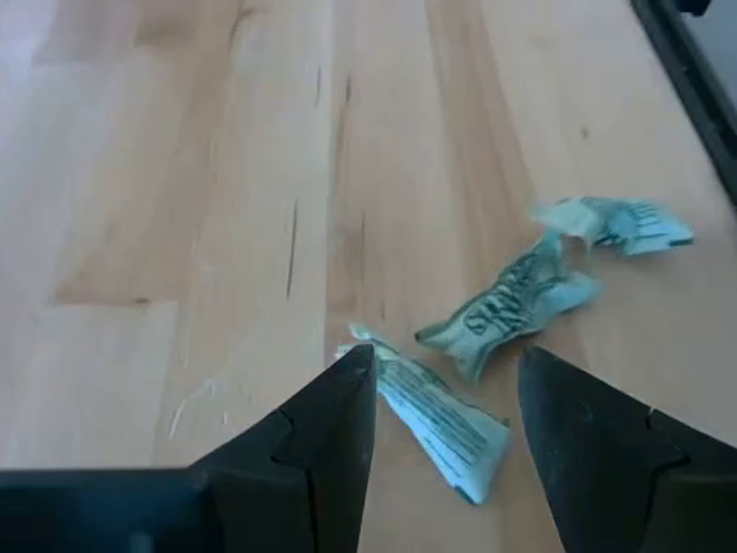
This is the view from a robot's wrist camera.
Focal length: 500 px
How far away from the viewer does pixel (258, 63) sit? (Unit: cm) 21.8 cm.
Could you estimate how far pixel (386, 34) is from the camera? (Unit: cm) 22.2 cm.
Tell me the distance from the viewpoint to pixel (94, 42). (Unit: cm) 23.4 cm.
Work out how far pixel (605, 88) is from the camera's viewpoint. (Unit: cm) 19.5 cm.
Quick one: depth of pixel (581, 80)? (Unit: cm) 19.8 cm.
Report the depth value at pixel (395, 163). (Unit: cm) 18.2 cm.
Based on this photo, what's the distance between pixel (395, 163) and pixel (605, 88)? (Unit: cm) 9.4 cm.
